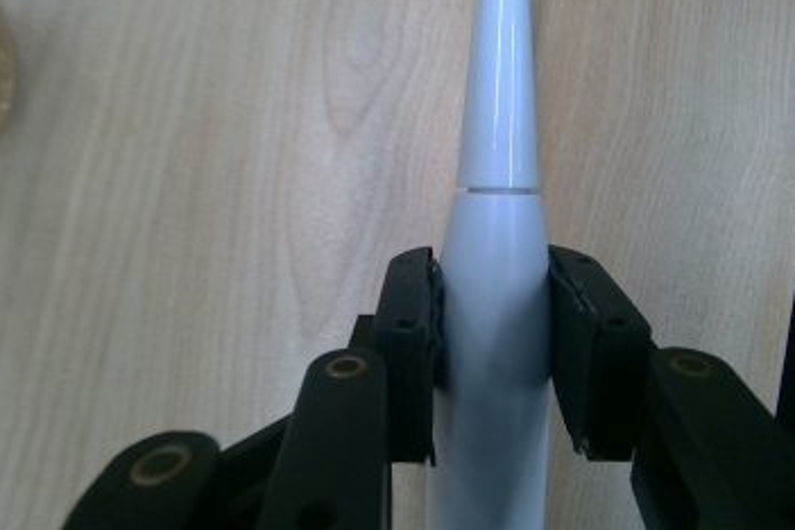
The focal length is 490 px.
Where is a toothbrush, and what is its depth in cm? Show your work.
Pixel: (488, 476)
Edges: (442, 258), (546, 263)
Size in the image = sqrt((546 - 442)^2 + (263 - 258)^2) = 104 px
Real size: about 2.0 cm
Distance = focal length * real size / size in the image = 490 * 2.0 / 104 = 9.4 cm
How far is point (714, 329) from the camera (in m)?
0.134
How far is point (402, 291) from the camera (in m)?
0.086
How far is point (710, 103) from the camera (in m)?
0.137
